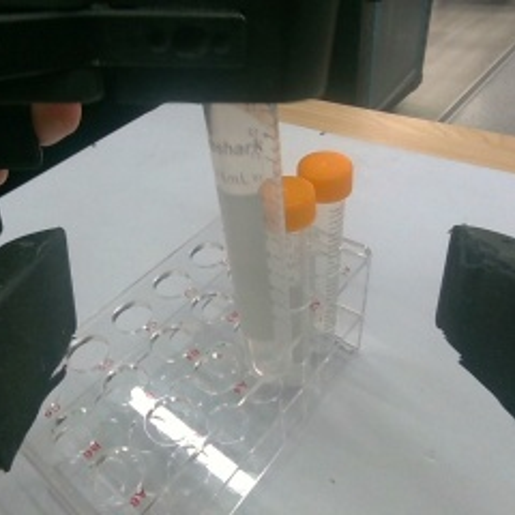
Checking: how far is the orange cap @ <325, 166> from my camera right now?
6.8 inches.
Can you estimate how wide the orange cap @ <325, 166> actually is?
0.7 inches.
